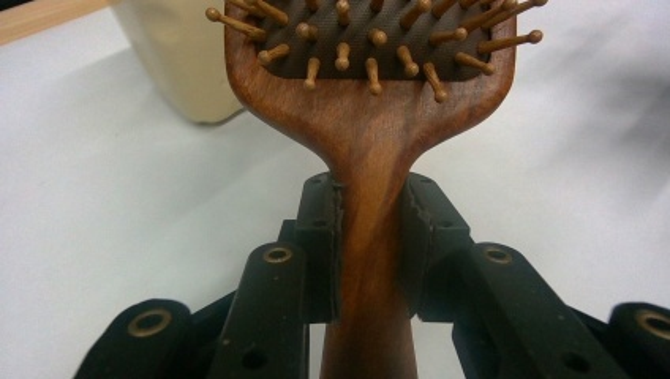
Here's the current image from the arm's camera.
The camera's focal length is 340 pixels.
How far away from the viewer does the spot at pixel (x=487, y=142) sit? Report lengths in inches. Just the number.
10.0
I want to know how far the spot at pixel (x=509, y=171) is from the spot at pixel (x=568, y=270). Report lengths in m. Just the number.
0.074
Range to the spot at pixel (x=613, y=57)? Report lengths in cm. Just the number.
30.9
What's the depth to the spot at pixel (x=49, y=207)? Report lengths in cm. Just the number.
21.6
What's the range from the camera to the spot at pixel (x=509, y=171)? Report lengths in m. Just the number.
0.240
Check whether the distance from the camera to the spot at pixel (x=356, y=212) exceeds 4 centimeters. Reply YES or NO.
YES
